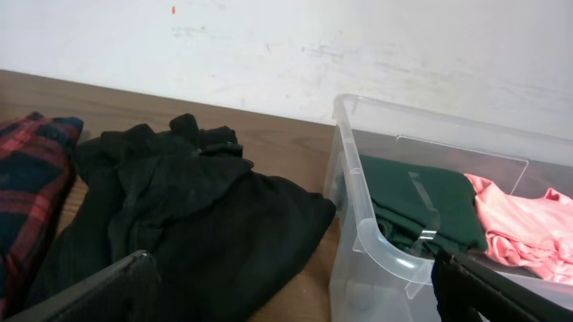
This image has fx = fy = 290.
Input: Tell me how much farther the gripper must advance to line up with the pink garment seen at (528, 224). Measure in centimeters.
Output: 20.4cm
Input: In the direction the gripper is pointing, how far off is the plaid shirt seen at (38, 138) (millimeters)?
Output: 229mm
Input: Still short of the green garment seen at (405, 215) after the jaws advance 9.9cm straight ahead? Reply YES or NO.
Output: YES
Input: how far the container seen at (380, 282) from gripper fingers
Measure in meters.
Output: 0.113m
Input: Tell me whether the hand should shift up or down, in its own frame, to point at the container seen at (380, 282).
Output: Down
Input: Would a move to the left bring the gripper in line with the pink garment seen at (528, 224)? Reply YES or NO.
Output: NO
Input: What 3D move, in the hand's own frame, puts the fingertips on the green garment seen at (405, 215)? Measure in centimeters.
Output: Right by 12.1cm; down by 10.8cm; forward by 17.3cm
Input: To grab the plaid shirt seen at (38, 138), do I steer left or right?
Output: Left
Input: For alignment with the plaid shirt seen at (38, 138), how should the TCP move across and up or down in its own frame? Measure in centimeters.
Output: Left by 27.8cm; down by 4.6cm
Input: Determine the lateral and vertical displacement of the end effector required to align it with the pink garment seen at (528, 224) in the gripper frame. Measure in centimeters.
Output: Right by 28.5cm; down by 14.4cm
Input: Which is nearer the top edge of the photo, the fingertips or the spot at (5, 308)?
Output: The fingertips
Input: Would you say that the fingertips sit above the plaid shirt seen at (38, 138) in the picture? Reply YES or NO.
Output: NO
